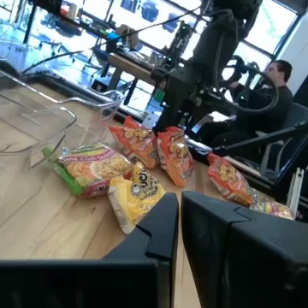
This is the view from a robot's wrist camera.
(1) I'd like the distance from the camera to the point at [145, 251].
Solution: The depth is 6.2 centimetres.
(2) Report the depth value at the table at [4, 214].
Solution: The depth is 30.0 centimetres.
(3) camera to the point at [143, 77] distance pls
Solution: The point at [143, 77] sits about 211.7 centimetres away.
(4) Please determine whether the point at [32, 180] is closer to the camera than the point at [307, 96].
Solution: yes
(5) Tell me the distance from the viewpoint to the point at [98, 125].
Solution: I'd say 65.5 centimetres.
